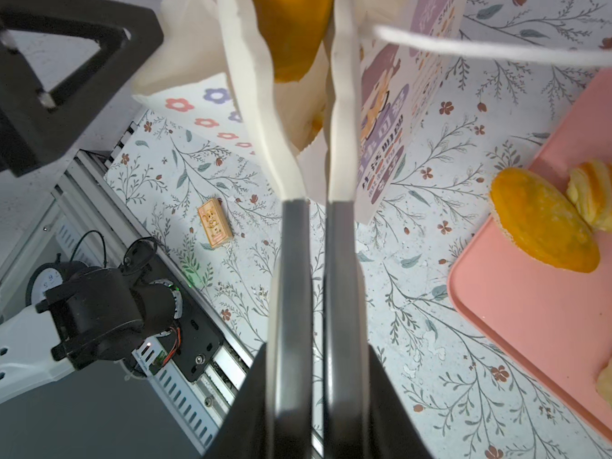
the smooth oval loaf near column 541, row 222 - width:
2.3 inches
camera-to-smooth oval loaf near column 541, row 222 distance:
10.9 inches
